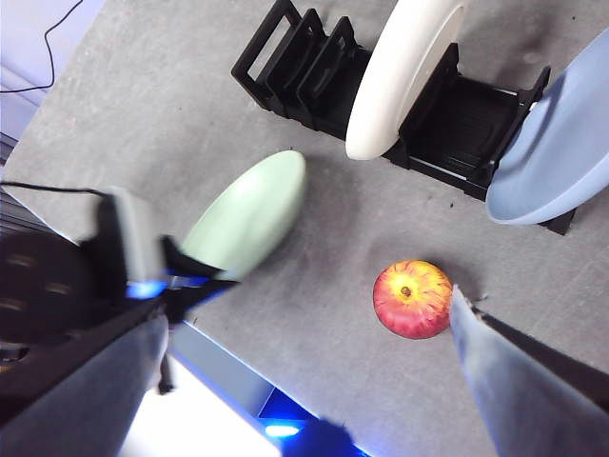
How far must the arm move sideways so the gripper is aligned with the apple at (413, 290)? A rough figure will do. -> 0.09 meters right
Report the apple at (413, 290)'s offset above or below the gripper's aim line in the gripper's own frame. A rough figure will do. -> 0.12 meters down
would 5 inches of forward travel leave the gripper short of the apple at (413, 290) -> Yes
